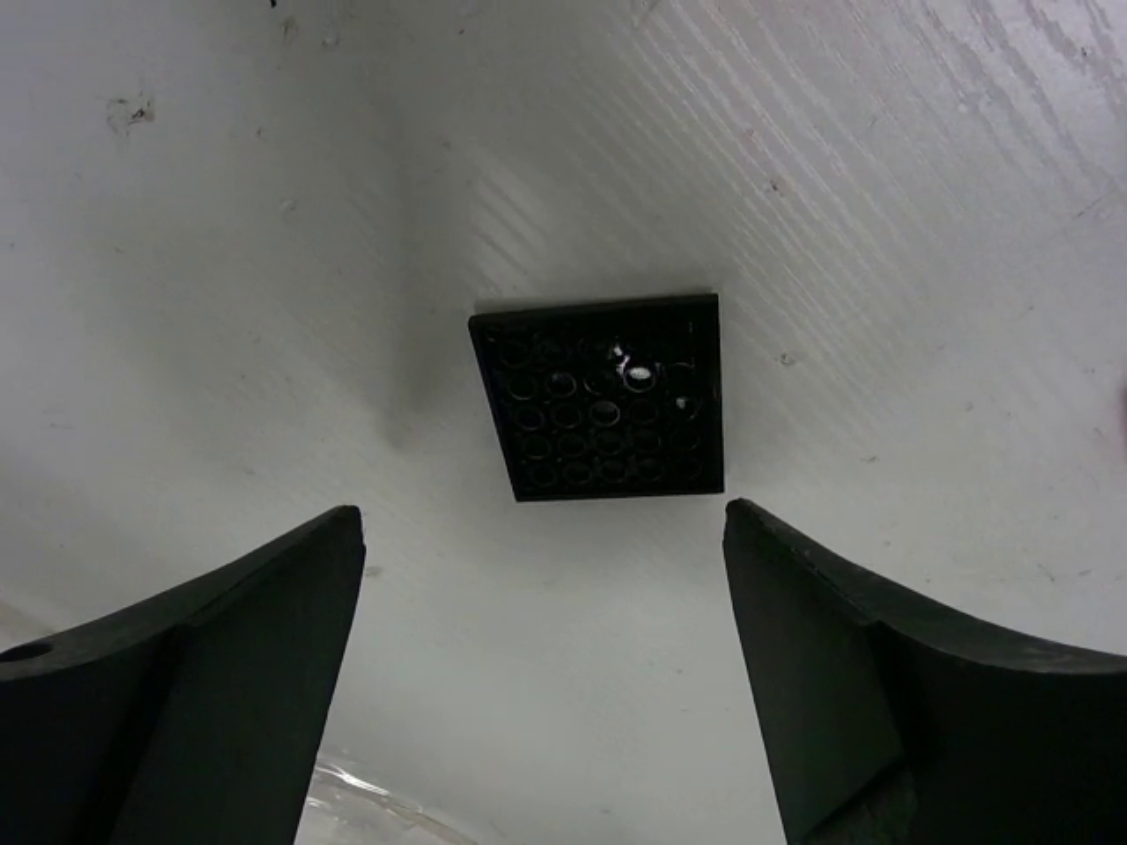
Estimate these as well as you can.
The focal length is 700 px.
the flat black studded plate camera distance (meters):
0.143
the flat black studded plate width (real) (meters):
0.048
